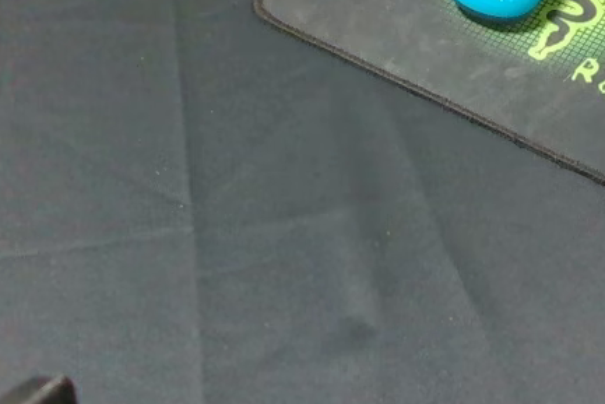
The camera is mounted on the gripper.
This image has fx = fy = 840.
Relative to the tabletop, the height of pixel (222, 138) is 0.0cm.
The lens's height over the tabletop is 33.4cm.
